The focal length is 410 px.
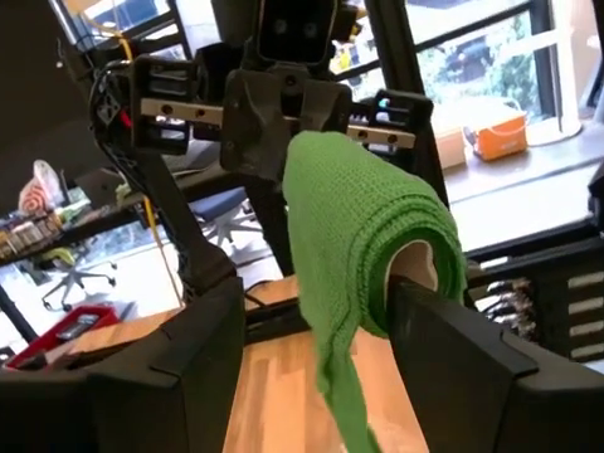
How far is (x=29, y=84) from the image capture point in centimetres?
287.0

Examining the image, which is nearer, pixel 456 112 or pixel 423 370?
pixel 423 370

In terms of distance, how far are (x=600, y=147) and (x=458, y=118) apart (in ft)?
2.860

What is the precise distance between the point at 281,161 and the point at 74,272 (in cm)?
362.7

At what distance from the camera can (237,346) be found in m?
0.091

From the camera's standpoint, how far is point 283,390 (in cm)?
54.6

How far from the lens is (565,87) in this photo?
9.036 feet

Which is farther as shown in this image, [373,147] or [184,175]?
[184,175]

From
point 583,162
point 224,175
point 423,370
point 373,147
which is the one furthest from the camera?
point 583,162

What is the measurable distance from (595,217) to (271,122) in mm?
561

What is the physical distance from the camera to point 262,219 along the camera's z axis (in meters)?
1.007

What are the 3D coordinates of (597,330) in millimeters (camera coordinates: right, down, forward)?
(422, 149, 613)

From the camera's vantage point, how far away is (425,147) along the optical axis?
0.983 ft

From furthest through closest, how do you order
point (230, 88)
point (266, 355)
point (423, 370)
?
1. point (266, 355)
2. point (230, 88)
3. point (423, 370)

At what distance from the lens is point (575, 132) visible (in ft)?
8.925

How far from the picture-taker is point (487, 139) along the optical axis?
273.9cm

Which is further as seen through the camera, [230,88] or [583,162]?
[583,162]

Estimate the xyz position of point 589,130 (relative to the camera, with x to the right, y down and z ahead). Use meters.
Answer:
(1.820, -0.612, 2.719)

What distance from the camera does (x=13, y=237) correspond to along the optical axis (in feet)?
6.575

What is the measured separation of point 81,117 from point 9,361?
1775 mm

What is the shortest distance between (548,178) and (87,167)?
3.158 meters

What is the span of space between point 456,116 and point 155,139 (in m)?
3.087

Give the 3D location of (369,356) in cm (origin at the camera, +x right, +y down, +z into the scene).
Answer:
(8.9, 17.5, 55.4)
